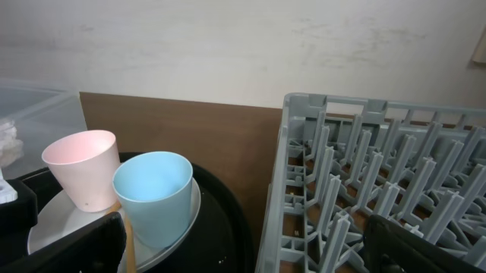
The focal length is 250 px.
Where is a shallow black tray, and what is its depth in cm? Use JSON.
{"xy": [215, 250], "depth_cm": 26.8}
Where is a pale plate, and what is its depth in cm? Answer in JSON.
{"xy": [61, 219], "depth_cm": 29.3}
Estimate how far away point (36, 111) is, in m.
0.35
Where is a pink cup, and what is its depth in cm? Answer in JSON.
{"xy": [77, 171], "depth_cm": 26.4}
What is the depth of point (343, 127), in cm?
43.4
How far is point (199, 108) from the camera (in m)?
0.62
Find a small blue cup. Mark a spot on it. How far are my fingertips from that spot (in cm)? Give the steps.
Where the fingertips would meet: at (240, 226), depth ≈ 9.5 cm
Small blue cup: at (153, 178), depth ≈ 27.8 cm
Ahead = object depth − fingertip depth = 27.8 − 9.5 = 18.3 cm
Right of the fingertips ≈ -9.9 cm
Down from the fingertips ≈ 1.4 cm
Total distance = √(ahead² + right² + down²) = √(18.3² + (-9.9)² + 1.4²) = 20.9 cm
